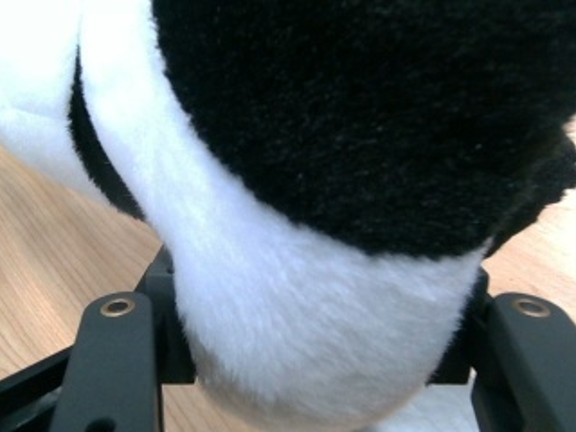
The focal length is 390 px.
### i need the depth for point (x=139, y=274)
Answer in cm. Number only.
22.8

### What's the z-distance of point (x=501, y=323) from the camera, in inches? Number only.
2.8

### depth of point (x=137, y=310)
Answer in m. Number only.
0.069

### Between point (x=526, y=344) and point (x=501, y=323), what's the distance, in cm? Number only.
0.7

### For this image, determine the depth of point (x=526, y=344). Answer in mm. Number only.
64

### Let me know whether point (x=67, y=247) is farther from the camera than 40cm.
no

